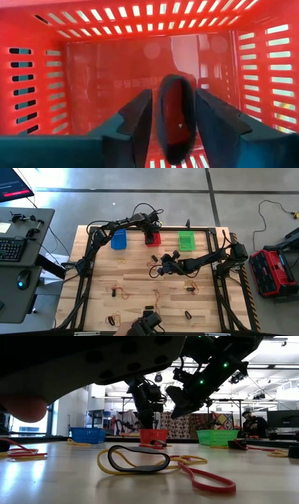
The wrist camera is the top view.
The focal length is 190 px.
Could you tell me the side and height adjustment to line the gripper up with the red basket located at 23,34 (cm)? Format: JSON Use signs: + is right and up. -> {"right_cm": -7.9, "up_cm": 3.7}
Where along the depth axis is the red basket located at 23,34, counting from the camera (cm)? Format: JSON -> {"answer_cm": 9.6}
